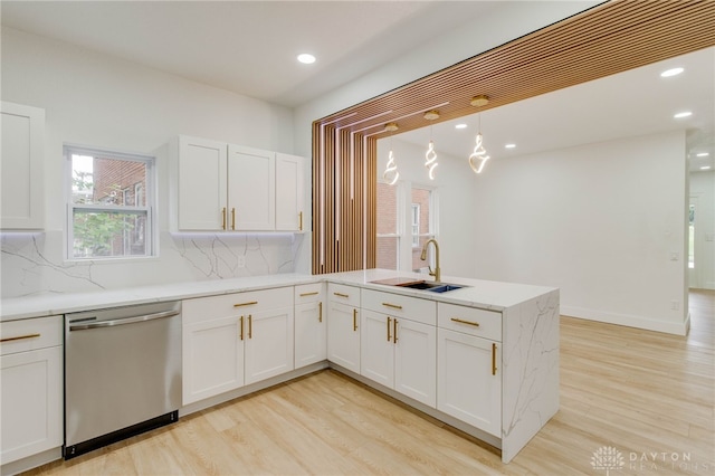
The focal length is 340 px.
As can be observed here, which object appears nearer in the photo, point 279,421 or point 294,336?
point 279,421

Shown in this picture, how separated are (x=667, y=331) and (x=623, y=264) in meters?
1.02

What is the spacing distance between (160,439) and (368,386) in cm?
164

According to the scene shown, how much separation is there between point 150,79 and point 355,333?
2896 mm

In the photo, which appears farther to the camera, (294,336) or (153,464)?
(294,336)

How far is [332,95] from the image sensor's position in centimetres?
339

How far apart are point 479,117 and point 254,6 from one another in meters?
2.90

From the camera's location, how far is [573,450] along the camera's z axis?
216cm

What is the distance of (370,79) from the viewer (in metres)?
2.99

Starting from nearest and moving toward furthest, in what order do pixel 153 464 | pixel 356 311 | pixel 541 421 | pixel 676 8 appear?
pixel 676 8
pixel 153 464
pixel 541 421
pixel 356 311

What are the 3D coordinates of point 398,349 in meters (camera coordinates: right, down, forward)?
(0.33, 0.89, 2.70)

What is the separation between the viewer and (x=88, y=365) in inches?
83.3

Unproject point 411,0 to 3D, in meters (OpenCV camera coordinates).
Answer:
(0.34, -1.47, 2.09)

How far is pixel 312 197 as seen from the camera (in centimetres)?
369

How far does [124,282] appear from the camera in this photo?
9.24ft

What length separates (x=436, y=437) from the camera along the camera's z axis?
7.59 ft

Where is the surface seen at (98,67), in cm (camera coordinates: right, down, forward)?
(-209, -137, 272)

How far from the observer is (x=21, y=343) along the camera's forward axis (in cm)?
193

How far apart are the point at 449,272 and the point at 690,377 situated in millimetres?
3478

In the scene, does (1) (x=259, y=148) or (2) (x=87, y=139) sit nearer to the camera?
(2) (x=87, y=139)

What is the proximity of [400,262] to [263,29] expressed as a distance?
12.4 feet

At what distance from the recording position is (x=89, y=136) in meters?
2.69

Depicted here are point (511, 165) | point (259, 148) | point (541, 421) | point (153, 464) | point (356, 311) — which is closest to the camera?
point (153, 464)
